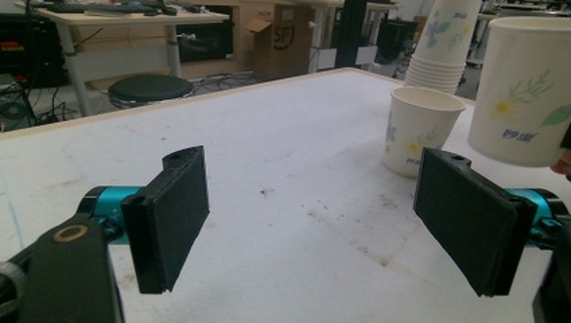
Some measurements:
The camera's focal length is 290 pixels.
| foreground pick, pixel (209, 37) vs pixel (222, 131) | Pixel (222, 131) |
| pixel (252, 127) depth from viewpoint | 39.4 cm |
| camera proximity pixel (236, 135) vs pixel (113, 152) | Pixel (113, 152) |
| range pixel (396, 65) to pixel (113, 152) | 363.3 cm |
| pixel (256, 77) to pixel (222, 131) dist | 258.1 cm |
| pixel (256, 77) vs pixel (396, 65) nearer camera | Pixel (256, 77) |
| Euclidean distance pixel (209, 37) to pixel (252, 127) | 258.7 cm |
